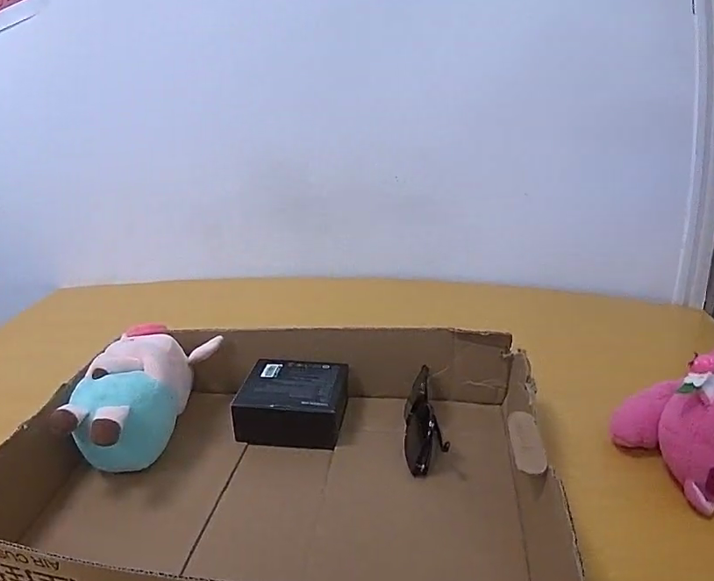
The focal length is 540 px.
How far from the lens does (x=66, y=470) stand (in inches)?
17.57

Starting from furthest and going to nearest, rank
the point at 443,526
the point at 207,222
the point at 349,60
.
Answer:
the point at 207,222
the point at 349,60
the point at 443,526

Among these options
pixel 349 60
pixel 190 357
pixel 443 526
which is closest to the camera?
pixel 443 526

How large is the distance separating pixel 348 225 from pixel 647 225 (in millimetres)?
564

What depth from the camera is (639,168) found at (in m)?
0.887

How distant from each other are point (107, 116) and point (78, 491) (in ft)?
2.657

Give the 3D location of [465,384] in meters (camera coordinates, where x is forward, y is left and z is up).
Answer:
(0.567, -0.117, -0.099)

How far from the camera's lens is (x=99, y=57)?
3.069 feet

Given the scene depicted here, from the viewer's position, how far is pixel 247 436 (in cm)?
49.9

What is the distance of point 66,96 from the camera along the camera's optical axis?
0.965 metres

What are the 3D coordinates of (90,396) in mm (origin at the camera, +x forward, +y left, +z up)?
(430, 236, -83)

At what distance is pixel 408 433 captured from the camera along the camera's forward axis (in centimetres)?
48.8

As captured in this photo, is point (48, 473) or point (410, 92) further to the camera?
point (410, 92)

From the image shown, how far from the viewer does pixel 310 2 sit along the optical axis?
2.859ft

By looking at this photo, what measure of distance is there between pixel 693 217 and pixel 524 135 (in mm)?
358

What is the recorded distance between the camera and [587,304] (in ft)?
2.958

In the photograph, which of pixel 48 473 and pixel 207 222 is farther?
pixel 207 222

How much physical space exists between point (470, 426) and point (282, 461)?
0.193 meters

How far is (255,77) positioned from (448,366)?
662 mm

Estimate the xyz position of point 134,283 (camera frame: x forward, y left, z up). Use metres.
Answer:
(1.083, 0.467, 0.032)

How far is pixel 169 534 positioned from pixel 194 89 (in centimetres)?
82.7

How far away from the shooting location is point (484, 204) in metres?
0.955
